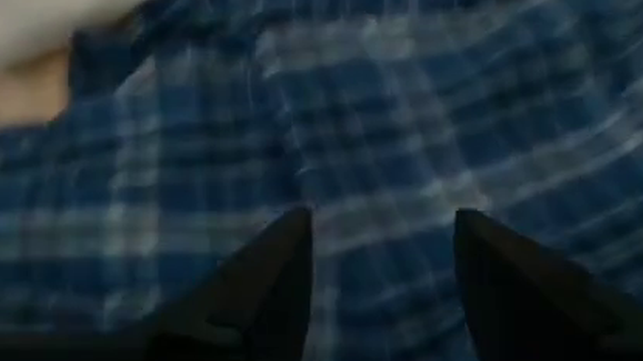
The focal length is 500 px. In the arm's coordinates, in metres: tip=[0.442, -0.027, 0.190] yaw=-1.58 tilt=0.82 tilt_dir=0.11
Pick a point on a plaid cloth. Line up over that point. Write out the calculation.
Plaid cloth: at (467, 110)
Going straight down, the gripper lands at: (408, 323)
Gap right in the image: about 0.041 m
Gap up in the image: about 0.119 m
Image right, in the arm's axes = (cos(yaw), sin(yaw)) = (cos(-1.58), sin(-1.58)) = (-0.009, -1.000)
Image up, in the arm's axes = (-sin(yaw), cos(yaw)) = (1.000, -0.009)
Move = gap right * image right + gap up * image up = 0.041 * (-0.009, -1.000) + 0.119 * (1.000, -0.009) = (0.119, -0.042) m
Goal = tip + move = (0.442, -0.027) + (0.119, -0.042) = (0.561, -0.069) m
Distance to move = sqrt(0.119^2 + (-0.042)^2) = 0.126 m
Lined up to begin with (within 0.02 m)? 0.126 >= 0.02, so no
